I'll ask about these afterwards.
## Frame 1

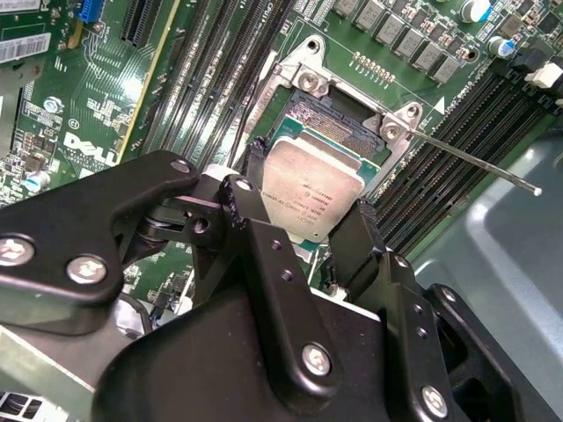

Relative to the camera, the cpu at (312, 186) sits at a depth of 14.6 cm.
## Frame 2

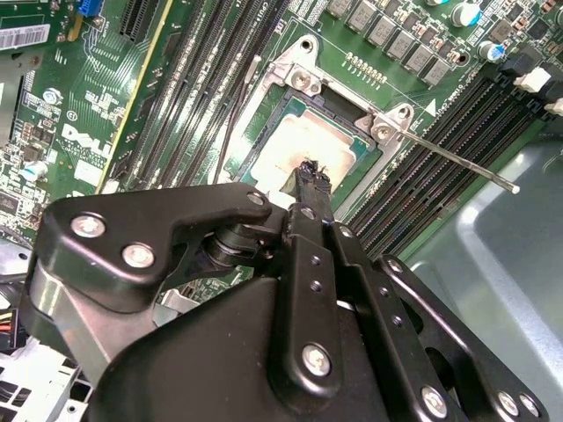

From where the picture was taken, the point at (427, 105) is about 16.4 cm away.
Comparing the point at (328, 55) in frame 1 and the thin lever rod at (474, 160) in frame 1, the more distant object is the point at (328, 55) in frame 1.
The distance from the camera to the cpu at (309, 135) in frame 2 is 16.7 cm.
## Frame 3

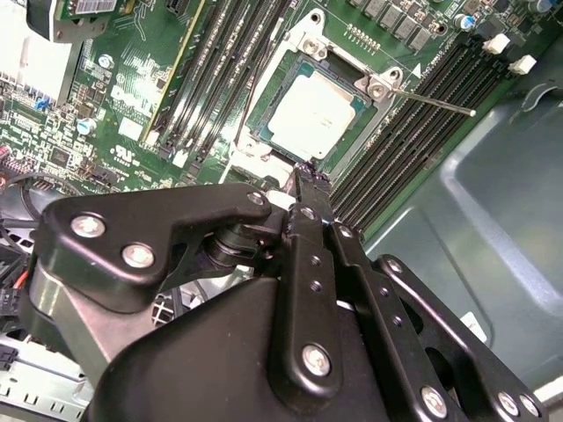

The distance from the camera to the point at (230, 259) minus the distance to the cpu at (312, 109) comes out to -9.7 cm.
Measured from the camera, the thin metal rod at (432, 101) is 16.3 cm away.
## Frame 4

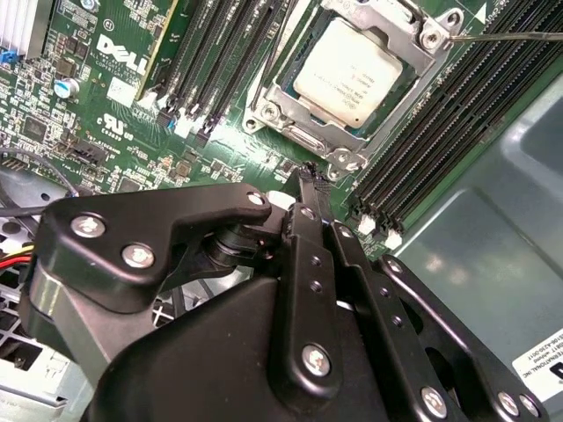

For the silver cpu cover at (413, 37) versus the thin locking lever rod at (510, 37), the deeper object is the silver cpu cover.
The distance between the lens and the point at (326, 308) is 7.9 cm.
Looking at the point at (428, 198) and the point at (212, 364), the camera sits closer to the point at (212, 364).
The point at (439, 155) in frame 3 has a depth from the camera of 22.7 cm.
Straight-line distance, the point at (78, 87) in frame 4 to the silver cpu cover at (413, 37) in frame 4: 17.1 cm.
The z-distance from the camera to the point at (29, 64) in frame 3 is 19.9 cm.
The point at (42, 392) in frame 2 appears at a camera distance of 22.1 cm.
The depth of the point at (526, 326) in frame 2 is 13.6 cm.
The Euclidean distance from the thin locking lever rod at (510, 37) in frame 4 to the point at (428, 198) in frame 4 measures 9.8 cm.
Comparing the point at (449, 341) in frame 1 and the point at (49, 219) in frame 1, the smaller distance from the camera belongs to the point at (49, 219) in frame 1.
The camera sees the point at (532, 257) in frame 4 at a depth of 14.3 cm.
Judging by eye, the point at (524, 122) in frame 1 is 16.3 cm from the camera.
